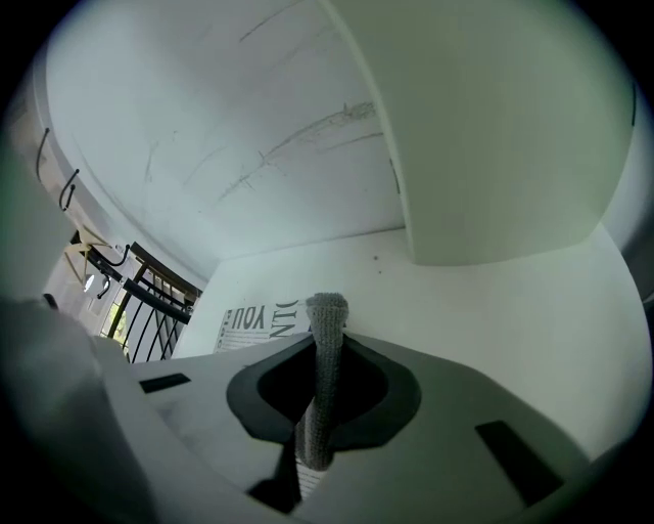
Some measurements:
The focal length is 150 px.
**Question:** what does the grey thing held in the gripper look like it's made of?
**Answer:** knitted or woven fabric

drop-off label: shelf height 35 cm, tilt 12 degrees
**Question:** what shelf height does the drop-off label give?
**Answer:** the label gives a shelf height of 35 cm.

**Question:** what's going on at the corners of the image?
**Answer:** they're dark, with heavy vignetting

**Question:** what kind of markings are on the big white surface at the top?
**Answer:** thin grey marble-like veins

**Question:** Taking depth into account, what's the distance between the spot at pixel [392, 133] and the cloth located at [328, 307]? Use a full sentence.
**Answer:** The distance from the spot at pixel [392, 133] to the cloth located at [328, 307] is 107 mm.

